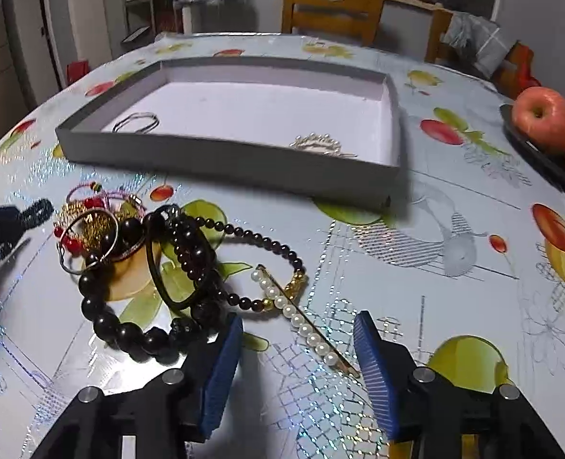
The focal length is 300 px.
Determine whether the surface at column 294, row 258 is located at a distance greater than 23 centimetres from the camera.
No.

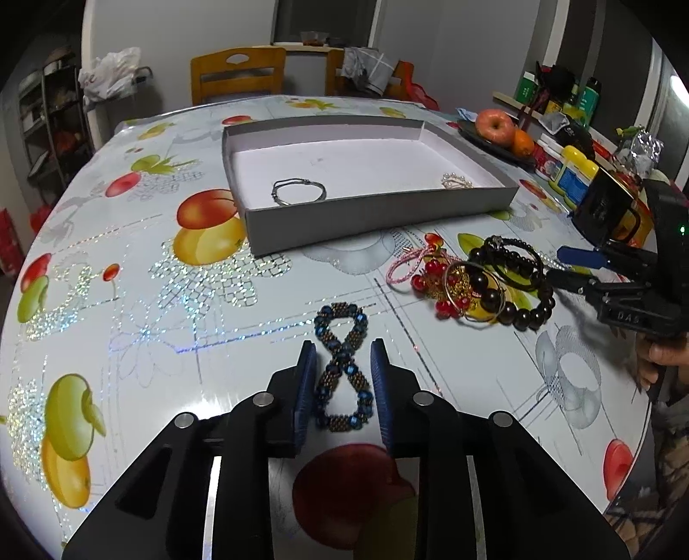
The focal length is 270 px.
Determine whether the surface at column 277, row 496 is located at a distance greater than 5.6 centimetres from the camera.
Yes.

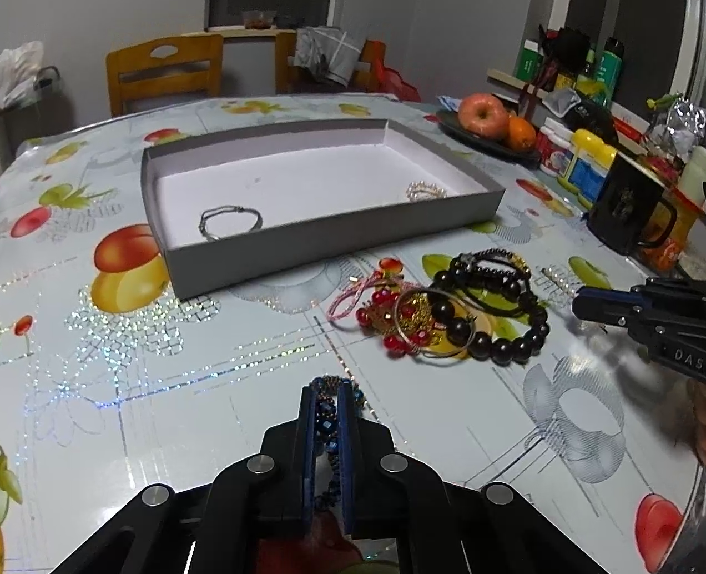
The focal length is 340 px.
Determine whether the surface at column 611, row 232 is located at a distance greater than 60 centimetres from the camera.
No.

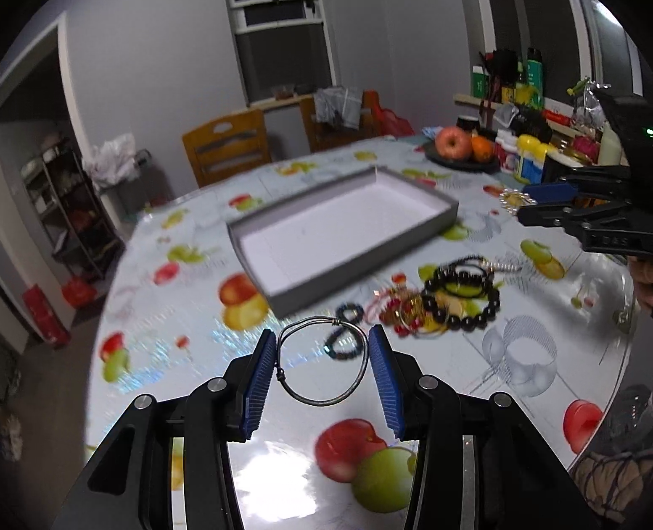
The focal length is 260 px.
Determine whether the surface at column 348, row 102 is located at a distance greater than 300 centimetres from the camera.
No.

